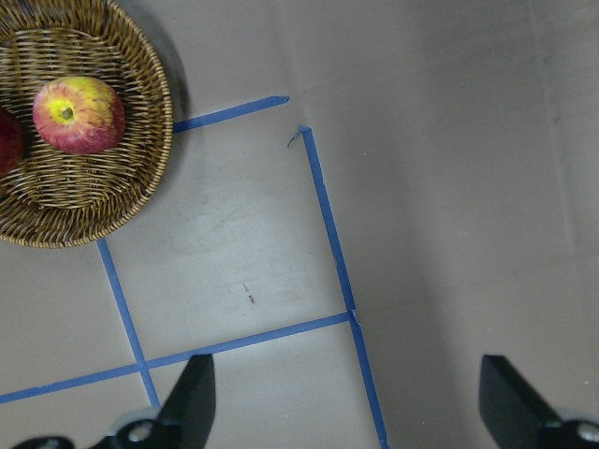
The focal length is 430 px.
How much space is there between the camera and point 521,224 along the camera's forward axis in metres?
0.445

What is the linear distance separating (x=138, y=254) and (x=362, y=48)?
1.013ft

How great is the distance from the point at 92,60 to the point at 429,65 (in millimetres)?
327

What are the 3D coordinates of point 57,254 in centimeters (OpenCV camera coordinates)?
(-25.7, 3.3, 45.1)

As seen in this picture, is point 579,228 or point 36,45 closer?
point 36,45

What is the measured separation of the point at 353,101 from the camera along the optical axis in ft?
1.405

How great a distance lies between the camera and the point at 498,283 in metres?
0.454

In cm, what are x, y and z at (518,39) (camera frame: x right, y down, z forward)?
(21.0, -17.9, 42.0)

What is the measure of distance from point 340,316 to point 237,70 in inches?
10.71

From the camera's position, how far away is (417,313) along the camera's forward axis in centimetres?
45.9

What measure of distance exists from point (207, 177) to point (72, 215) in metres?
0.140

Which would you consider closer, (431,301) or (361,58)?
(361,58)

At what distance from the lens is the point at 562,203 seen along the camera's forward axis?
0.442m

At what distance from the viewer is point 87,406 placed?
18.69 inches

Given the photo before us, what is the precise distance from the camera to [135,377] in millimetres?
470

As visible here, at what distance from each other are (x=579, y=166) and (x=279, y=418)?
412 mm

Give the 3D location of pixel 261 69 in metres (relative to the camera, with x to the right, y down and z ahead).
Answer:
(-0.041, -0.151, 0.424)

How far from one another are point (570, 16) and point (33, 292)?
0.611 metres

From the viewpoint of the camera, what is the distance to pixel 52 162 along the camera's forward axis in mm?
433

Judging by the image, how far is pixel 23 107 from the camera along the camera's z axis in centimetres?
42.5

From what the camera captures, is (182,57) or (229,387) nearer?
(182,57)
